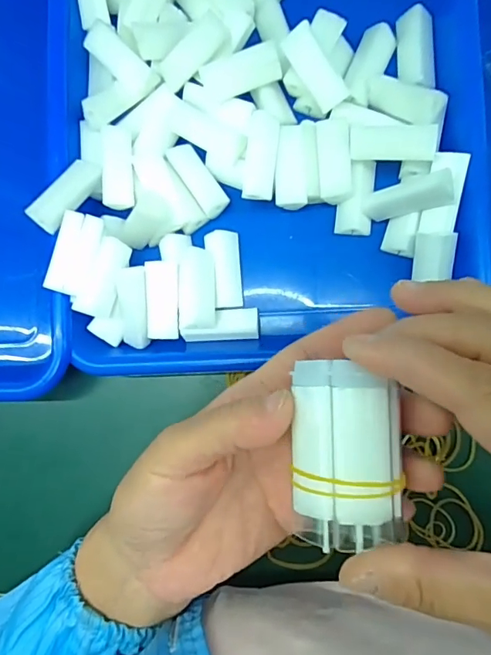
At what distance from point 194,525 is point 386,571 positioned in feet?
0.275

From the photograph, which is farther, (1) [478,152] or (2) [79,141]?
(2) [79,141]

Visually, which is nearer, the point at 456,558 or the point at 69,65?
the point at 456,558

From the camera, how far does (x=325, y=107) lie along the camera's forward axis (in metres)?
0.270

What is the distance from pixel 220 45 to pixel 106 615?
12.18 inches

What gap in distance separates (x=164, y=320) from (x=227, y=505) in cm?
11.3

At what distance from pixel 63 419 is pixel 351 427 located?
22.3cm

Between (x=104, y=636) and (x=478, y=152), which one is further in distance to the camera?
(x=478, y=152)

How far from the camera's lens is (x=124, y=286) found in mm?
271

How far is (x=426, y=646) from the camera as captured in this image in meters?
0.198

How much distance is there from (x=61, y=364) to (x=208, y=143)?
0.518 feet

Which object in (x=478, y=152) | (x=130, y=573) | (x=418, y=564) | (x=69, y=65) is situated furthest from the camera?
(x=69, y=65)

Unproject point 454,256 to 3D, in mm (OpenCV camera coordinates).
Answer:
(115, -39, 257)

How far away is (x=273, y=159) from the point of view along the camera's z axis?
10.57 inches

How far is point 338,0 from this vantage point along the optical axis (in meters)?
0.288

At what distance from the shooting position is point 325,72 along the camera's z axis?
0.858 ft

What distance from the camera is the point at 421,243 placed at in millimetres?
256

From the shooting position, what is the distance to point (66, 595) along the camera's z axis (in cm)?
22.2

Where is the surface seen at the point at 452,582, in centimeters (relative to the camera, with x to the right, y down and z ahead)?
(6.4, 7.9, 14.5)

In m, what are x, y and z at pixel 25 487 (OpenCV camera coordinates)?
(-0.148, 0.107, 0.314)

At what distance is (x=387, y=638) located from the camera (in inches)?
7.92

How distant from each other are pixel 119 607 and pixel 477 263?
0.816 feet

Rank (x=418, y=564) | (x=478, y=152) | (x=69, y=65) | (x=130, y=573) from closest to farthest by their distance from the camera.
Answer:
(x=418, y=564) < (x=130, y=573) < (x=478, y=152) < (x=69, y=65)
